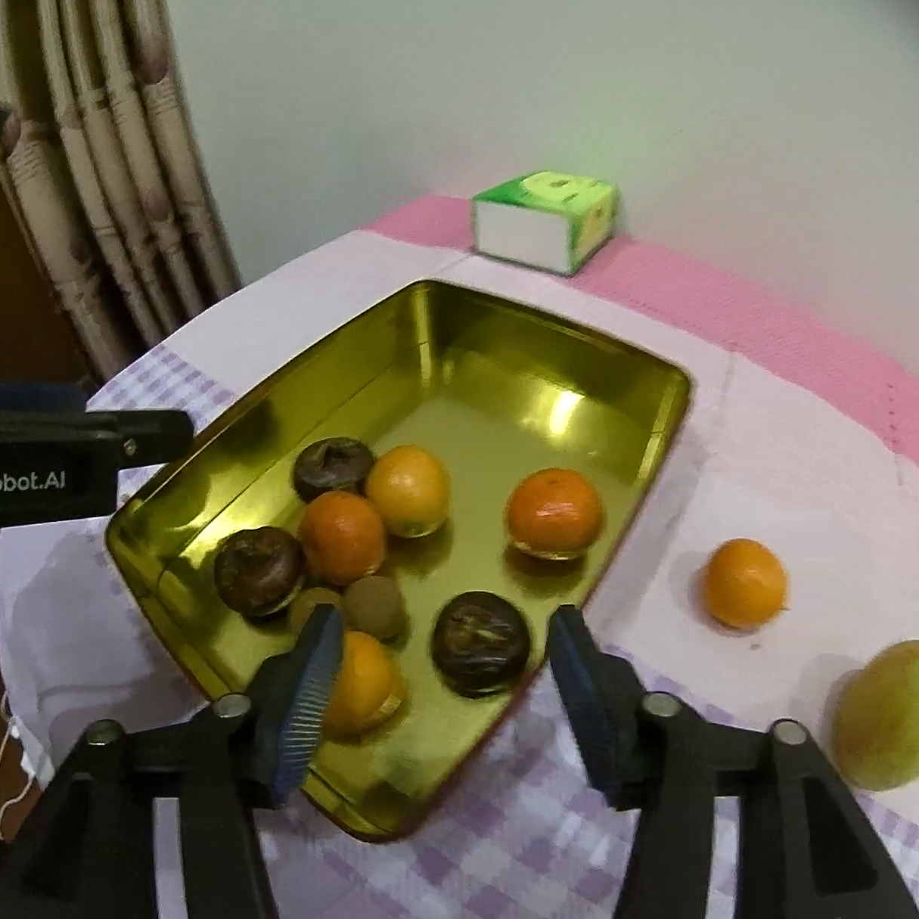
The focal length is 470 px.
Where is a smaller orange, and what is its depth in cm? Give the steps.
Pixel: (554, 512)
Opposite edges: (505, 514), (604, 514)
Apparent span = 604 − 505 = 99 px
Real span ≈ 3.9 cm
Distance from the camera = focal length × real span ÷ apparent span = 470 × 3.9 ÷ 99 = 18.5 cm
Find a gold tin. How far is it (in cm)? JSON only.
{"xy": [507, 389], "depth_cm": 26.1}
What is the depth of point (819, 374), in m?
0.261
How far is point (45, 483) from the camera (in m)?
0.074
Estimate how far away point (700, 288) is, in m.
0.334
